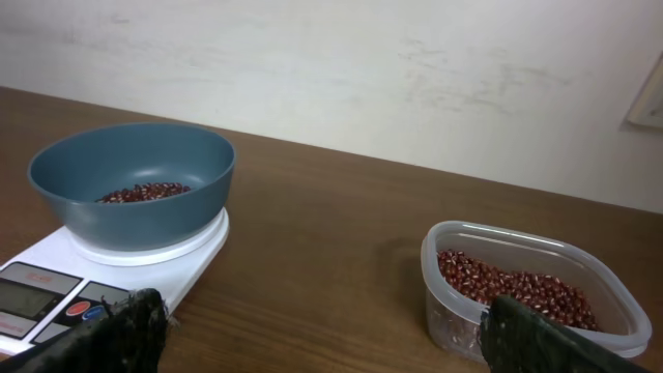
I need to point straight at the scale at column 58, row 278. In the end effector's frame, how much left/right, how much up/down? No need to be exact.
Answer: left 229 mm, down 117 mm
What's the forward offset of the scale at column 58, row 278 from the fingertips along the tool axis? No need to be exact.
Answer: roughly 150 mm
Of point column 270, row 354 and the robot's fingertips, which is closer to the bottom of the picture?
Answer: point column 270, row 354
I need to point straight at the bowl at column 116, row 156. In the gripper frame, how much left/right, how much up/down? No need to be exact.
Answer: left 234 mm, down 52 mm
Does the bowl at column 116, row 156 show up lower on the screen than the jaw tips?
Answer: no
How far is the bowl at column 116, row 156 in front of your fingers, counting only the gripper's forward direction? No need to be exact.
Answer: roughly 273 mm
